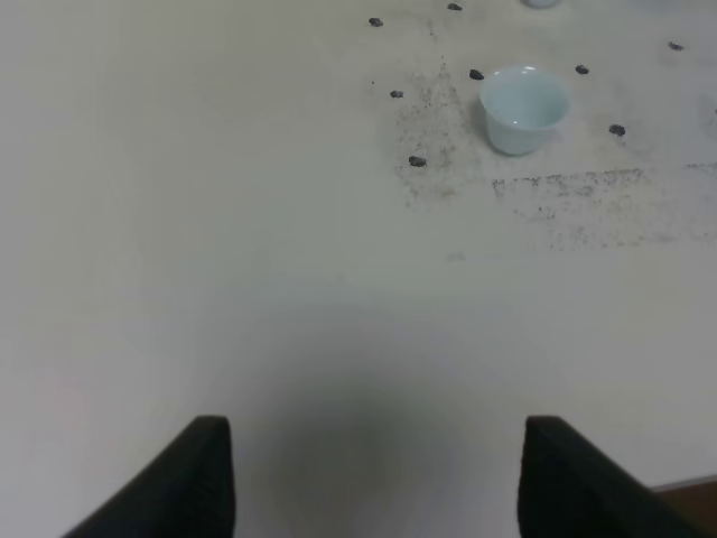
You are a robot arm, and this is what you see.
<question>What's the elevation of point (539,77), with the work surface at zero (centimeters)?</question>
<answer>3.9 centimeters.</answer>
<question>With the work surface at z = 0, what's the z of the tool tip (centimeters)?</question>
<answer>20.7 centimeters.</answer>
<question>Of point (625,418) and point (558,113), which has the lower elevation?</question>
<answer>Point (625,418).</answer>
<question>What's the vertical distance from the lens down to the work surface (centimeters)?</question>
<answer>32.6 centimeters.</answer>
